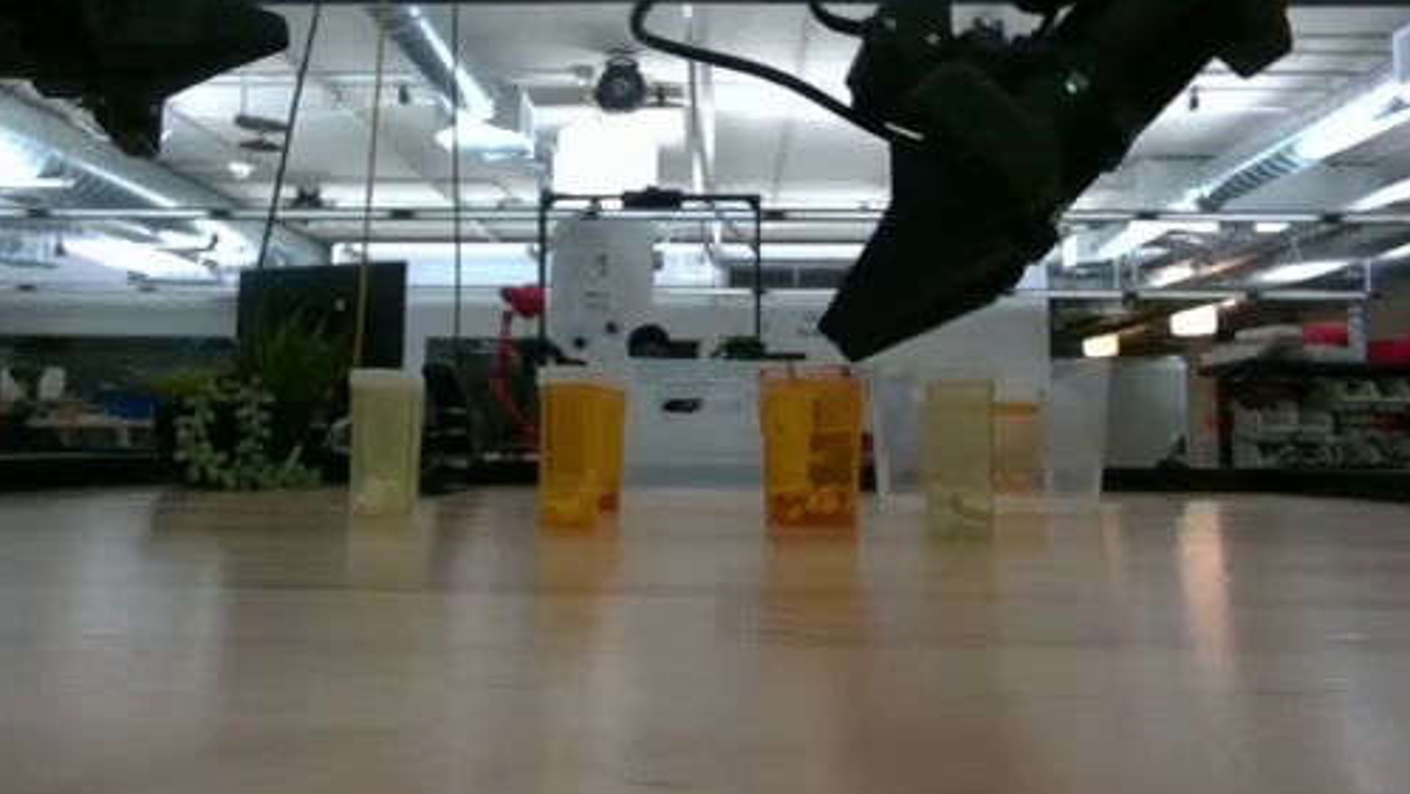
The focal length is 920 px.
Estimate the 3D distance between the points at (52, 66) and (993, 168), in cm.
40.6
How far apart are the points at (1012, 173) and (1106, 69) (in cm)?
9.7
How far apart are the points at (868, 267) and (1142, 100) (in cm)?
12.8
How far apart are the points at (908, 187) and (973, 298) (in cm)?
9.8
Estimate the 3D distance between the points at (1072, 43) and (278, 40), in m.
0.35
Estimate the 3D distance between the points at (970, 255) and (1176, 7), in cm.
13.0
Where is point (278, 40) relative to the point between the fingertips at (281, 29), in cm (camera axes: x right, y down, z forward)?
-0.2, 0.5, 0.2
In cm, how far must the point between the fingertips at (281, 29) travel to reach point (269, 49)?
1.1
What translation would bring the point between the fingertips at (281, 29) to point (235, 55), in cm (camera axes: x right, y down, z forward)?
-1.9, 1.3, -0.4
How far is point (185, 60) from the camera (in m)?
0.42
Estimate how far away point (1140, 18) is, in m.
0.36
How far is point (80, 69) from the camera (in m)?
0.42
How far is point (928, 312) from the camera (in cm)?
42.5
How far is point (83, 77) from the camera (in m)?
0.42
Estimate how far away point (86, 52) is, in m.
0.42
